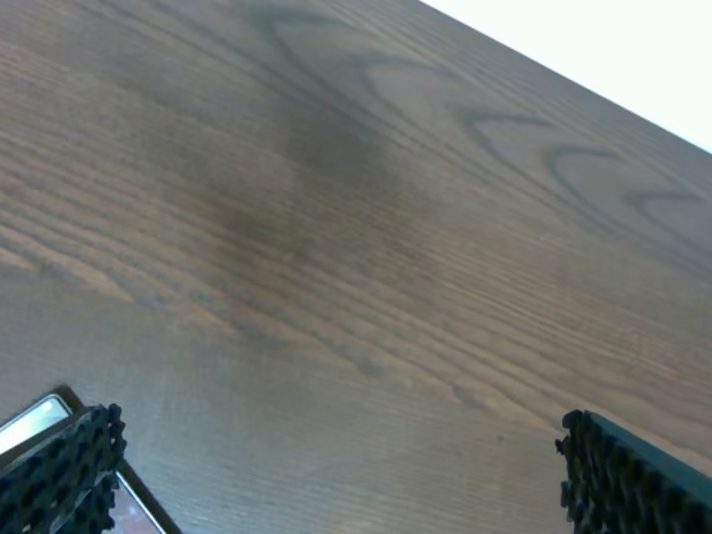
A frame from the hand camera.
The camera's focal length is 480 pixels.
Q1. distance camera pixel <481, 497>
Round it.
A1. about 36 centimeters

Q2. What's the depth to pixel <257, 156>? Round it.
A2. about 37 centimeters

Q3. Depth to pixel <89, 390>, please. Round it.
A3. about 29 centimeters

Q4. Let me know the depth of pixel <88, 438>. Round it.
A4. about 8 centimeters

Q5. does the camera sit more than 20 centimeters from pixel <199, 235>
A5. yes

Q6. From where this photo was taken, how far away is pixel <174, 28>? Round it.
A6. about 37 centimeters

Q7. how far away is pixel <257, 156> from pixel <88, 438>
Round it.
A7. about 31 centimeters

